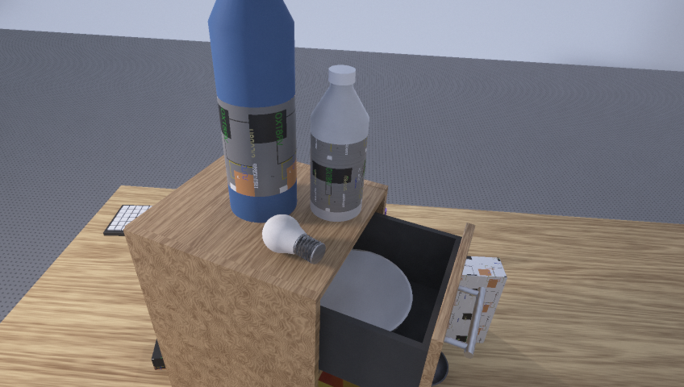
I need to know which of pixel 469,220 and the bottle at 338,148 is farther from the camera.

Pixel 469,220

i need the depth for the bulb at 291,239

46.8 cm

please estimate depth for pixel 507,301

104.8 cm

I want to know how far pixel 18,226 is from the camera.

218.1 cm

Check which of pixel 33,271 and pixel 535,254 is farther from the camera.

Pixel 33,271

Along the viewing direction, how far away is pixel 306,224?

54.3 cm

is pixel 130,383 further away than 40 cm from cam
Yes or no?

Yes

